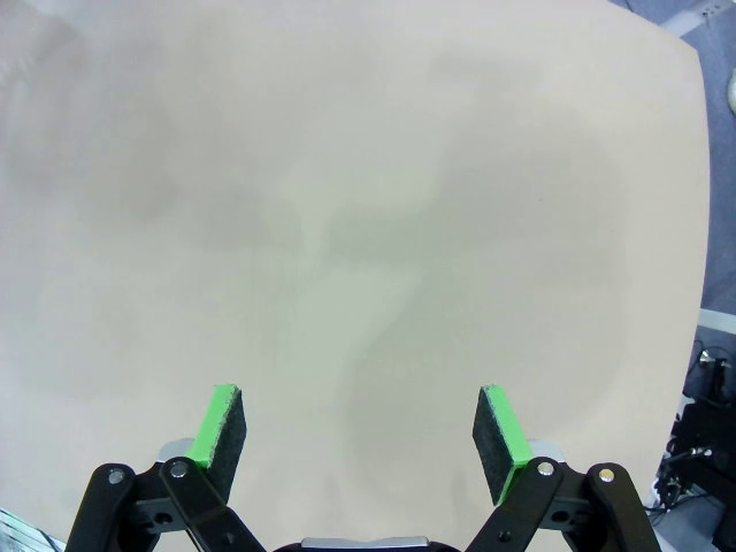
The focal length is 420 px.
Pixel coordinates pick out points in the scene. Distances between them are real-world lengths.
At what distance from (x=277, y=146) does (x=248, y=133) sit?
0.93 inches

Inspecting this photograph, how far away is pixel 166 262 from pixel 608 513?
293 mm

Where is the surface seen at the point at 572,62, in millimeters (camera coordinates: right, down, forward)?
(163, -180, 274)

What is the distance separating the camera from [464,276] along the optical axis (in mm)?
283

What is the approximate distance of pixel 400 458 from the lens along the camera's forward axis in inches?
11.46

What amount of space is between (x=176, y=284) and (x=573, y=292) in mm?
292

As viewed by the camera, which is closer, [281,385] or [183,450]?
[183,450]

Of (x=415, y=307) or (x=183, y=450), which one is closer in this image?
(x=183, y=450)

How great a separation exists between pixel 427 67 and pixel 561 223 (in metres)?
0.15

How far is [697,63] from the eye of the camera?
10.92 inches

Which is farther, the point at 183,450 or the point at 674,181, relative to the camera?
the point at 674,181

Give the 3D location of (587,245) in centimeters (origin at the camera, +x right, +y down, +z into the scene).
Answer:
(16.4, -3.0, 28.5)

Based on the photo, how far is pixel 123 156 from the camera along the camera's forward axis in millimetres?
267

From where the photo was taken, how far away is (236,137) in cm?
27.0

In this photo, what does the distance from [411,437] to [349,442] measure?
4.6cm

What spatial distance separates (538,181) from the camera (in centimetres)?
28.0

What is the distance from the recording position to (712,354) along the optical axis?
121.4cm

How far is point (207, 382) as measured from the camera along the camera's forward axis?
0.28 m

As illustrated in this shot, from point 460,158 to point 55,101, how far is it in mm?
344

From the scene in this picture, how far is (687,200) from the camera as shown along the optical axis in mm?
286

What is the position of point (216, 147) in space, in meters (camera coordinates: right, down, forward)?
(-0.109, -0.097, 0.270)
